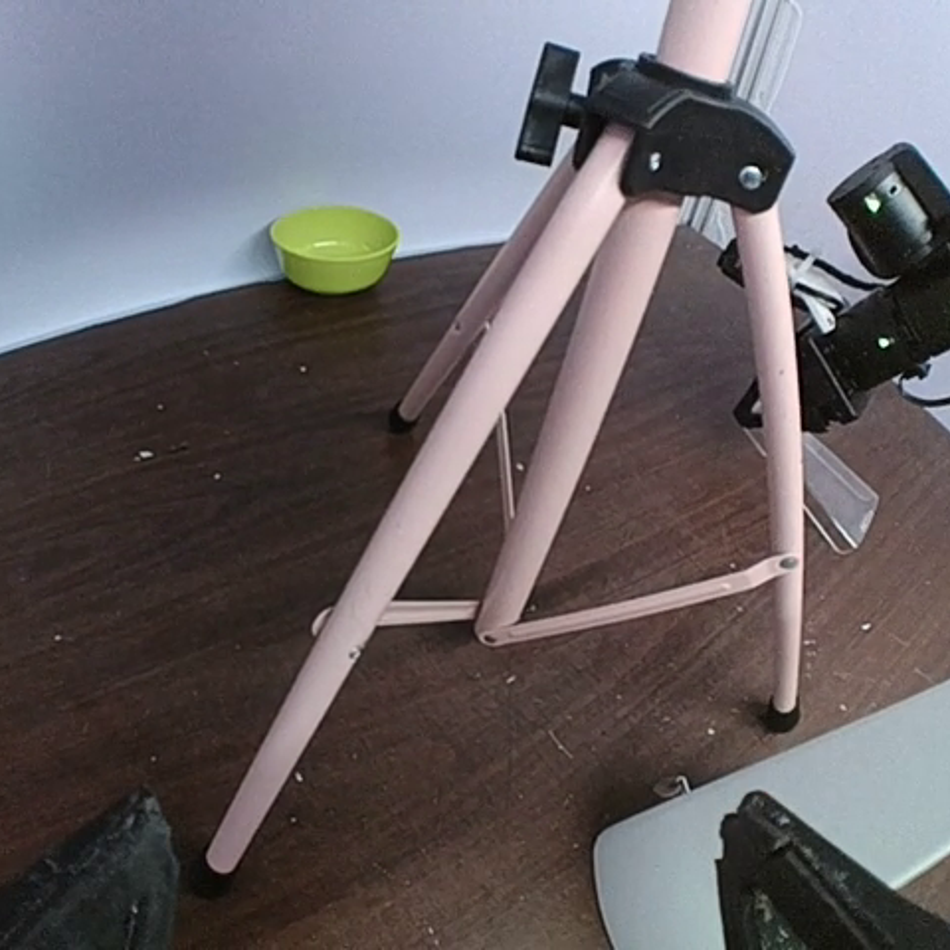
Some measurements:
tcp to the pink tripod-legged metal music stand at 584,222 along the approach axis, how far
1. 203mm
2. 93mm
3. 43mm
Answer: 2. 93mm
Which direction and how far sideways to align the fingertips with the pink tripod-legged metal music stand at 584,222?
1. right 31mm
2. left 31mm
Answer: 1. right 31mm
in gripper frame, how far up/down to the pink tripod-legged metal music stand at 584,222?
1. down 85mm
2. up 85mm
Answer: 2. up 85mm
